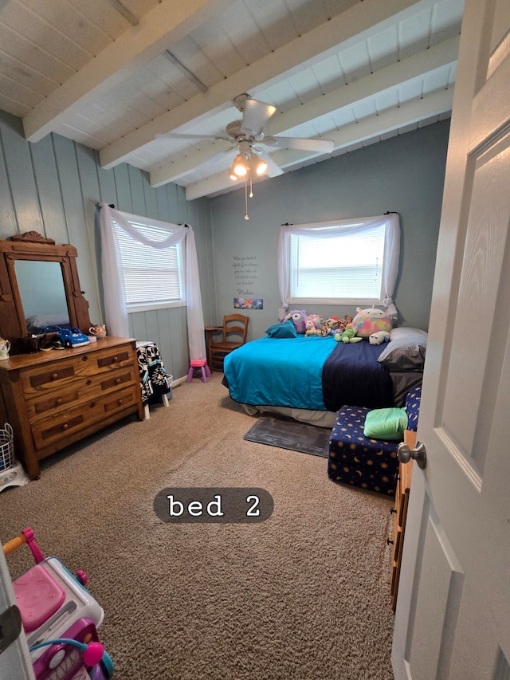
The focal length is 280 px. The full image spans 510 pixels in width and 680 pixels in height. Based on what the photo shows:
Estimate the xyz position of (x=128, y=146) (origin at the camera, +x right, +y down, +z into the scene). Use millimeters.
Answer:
(-1129, -1730, 2469)

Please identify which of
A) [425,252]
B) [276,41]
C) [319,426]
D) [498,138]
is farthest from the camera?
[425,252]

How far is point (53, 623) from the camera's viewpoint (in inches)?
31.7

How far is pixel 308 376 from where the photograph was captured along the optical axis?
8.20 ft

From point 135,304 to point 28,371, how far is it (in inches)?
60.0

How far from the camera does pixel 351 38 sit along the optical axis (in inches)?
60.5

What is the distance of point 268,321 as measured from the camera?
421 cm

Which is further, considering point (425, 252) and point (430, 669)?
point (425, 252)

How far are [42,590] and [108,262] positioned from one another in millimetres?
2587

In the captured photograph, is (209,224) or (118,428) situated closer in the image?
(118,428)

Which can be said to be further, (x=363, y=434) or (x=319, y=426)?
(x=319, y=426)

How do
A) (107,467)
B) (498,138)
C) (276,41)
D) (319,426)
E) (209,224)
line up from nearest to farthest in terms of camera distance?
(498,138) → (276,41) → (107,467) → (319,426) → (209,224)

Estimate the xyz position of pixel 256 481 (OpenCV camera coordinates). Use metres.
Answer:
(0.01, 0.98, 1.90)

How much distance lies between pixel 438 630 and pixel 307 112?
3.09m

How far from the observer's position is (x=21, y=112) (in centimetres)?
208

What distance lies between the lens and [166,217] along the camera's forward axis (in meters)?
3.51

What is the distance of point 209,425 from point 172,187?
9.81 feet

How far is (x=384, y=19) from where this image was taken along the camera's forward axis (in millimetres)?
1449

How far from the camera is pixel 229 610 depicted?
1.17 metres

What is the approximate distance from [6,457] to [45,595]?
1.50 meters

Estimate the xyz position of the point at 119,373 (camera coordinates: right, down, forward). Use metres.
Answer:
(-1.24, 0.31, 2.53)

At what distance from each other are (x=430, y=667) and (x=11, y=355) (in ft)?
9.35

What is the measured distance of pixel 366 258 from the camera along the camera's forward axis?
11.7ft
